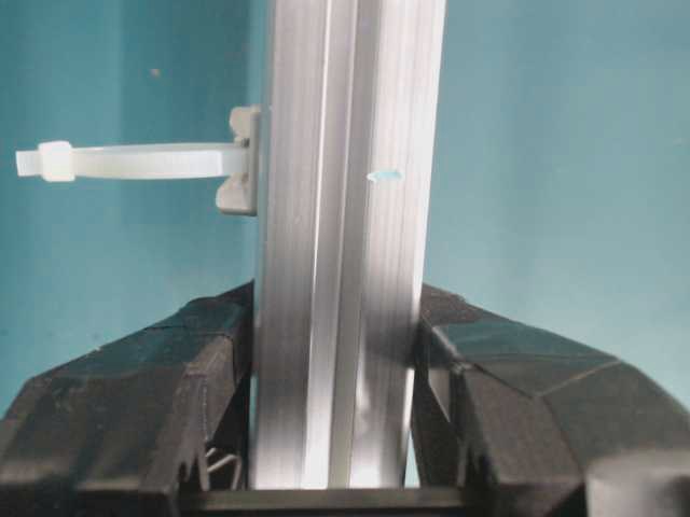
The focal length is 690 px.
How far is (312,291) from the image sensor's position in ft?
0.387

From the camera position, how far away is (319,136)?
114 mm

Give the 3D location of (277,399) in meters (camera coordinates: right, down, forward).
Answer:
(-0.010, 0.025, 0.119)

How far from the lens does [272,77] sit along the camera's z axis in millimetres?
112

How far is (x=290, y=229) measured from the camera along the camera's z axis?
0.379 feet

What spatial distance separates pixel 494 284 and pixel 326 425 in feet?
0.548

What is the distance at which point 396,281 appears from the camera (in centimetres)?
11.9

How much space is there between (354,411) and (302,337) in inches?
0.67

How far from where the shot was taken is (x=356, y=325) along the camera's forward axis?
0.120 m

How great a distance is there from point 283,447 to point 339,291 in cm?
2.9

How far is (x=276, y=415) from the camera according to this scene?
0.120 m

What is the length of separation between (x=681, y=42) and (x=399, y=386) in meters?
0.211

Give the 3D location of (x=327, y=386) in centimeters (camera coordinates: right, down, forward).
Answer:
(-0.1, 2.4, 12.3)

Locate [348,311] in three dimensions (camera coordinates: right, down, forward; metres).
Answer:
(0.003, 0.010, 0.120)

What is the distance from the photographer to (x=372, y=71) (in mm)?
113

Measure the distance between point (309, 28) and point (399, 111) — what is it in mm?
20

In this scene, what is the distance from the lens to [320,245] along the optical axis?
0.117 m
